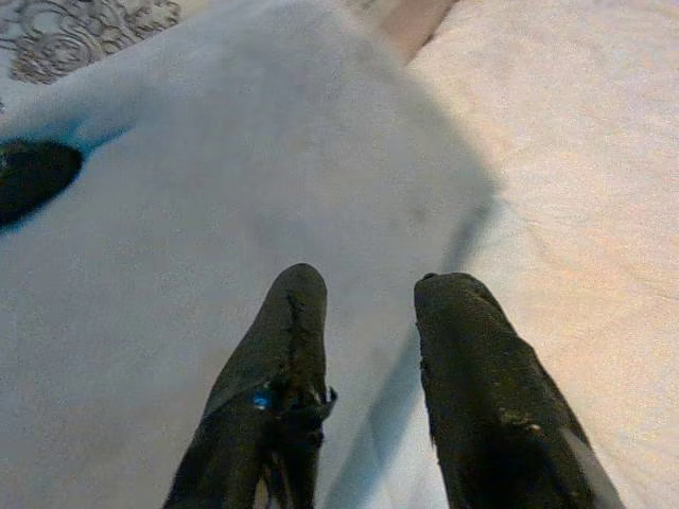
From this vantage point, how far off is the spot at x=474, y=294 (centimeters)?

8.4 cm

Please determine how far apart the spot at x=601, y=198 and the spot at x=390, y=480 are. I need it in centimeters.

27.9 cm

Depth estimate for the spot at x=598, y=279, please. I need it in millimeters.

295 mm

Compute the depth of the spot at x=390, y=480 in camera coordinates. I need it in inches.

9.1 in

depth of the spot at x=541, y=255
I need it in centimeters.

32.5 cm

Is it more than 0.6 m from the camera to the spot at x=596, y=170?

no

